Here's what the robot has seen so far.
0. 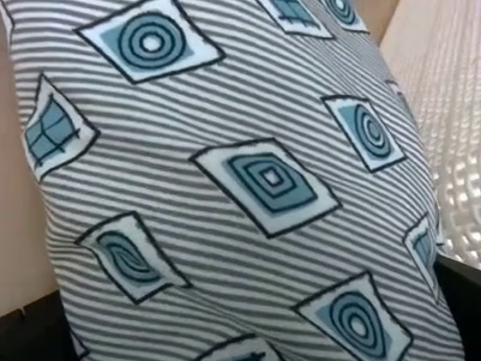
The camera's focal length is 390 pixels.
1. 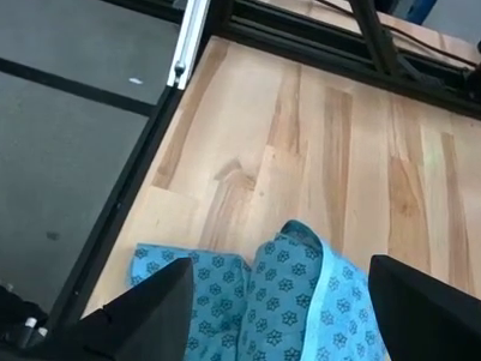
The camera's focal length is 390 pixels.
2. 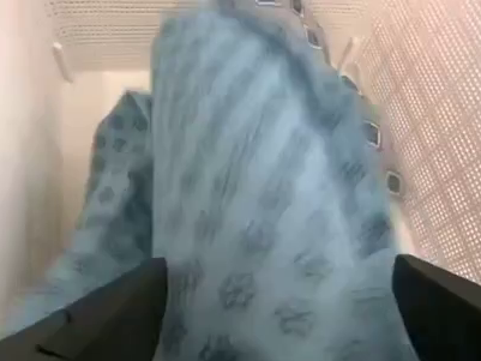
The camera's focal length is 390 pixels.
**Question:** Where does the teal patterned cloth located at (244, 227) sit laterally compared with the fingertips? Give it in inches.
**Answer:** 0.5 in to the left or so.

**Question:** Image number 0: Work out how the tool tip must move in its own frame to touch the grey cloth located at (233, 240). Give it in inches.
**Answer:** I'd say 0.6 in to the left, 1.1 in up and 1.3 in back.

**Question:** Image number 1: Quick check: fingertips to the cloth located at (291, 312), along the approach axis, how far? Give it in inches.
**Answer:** The cloth located at (291, 312) is 4.2 in ahead.

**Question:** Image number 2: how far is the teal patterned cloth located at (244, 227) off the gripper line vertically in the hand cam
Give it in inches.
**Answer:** I'd say 0.6 in up.

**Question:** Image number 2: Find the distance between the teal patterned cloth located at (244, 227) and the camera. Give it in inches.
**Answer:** The camera is 4.2 in from the teal patterned cloth located at (244, 227).

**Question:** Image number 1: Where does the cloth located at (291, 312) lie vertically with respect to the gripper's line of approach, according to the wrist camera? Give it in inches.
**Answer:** A correction of 3.3 in down.

